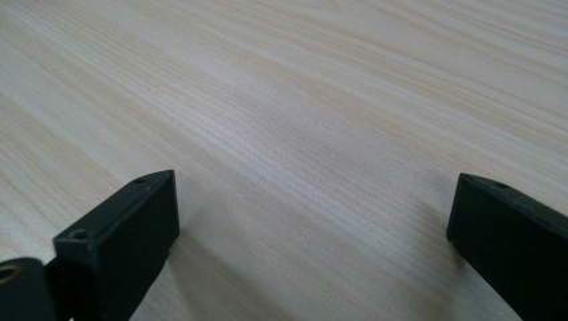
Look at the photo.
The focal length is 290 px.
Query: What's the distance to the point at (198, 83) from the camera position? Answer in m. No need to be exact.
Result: approx. 0.13 m
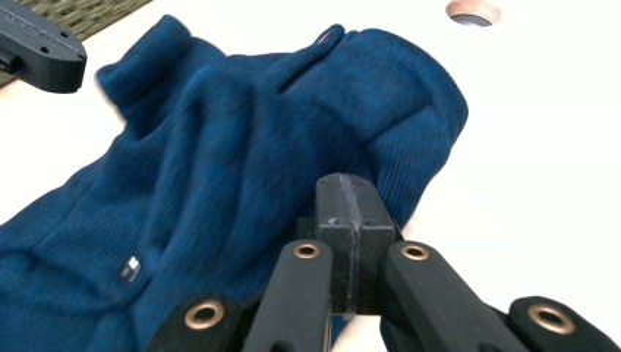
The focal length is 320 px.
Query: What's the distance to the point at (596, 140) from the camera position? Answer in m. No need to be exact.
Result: approx. 0.20 m
